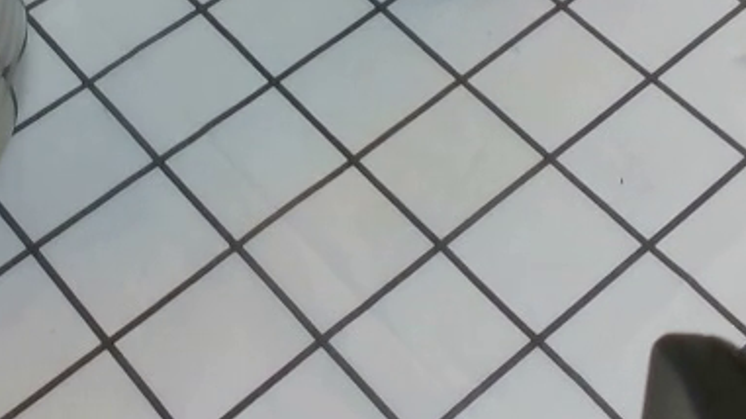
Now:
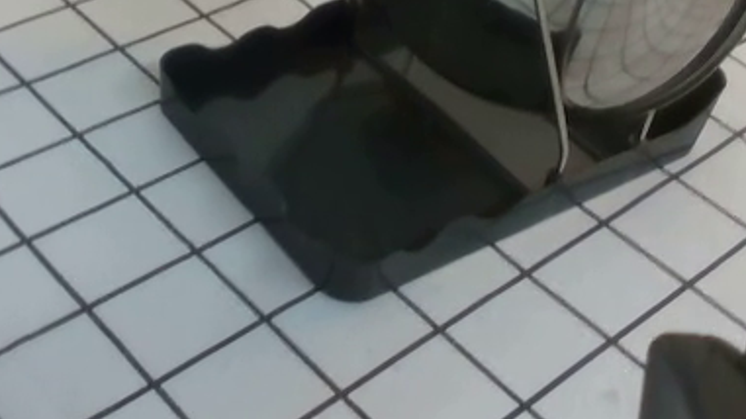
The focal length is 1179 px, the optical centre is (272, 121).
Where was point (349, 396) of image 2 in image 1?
[469, 81]
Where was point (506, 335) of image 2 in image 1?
[633, 5]
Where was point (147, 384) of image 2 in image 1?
[268, 82]
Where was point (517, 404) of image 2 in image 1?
[644, 76]
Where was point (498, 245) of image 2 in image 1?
out of view
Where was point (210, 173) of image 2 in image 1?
out of view
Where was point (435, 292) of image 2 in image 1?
out of view
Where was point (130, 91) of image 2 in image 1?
out of view
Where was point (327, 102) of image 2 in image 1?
out of view
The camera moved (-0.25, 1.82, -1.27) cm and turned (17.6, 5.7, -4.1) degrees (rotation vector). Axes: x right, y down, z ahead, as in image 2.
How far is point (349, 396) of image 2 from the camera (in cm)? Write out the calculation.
Match in image 1: (469, 81)
Lens distortion: small
With the camera's turn undone = (469, 81) rotated by (-17.6, -5.7, 4.1) degrees = (344, 460)
Disparity in y = 460 − 396 = 64 px
Pixels from centre = 460 − 121 = 339 px
Depth = (focal length × move down − pixels from centre × move ahead) / disparity = (1179 × 1.82 − 339 × (-1.27)) / 64 = (2145.78 − (-430.53)) / 64 = 2576.31 / 64 = 40.3 cm
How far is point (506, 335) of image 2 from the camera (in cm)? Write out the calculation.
Match in image 1: (633, 5)
Lens distortion: small
With the camera's turn undone = (633, 5) rotated by (-17.6, -5.7, 4.1) degrees = (508, 392)
Disparity in y = 392 − 335 = 57 px
Pixels from centre = 392 − 121 = 271 px
Depth = (focal length × move down − pixels from centre × move ahead) / disparity = (1179 × 1.82 − 271 × (-1.27)) / 57 = (2145.78 − (-344.17)) / 57 = 2489.95 / 57 = 43.7 cm
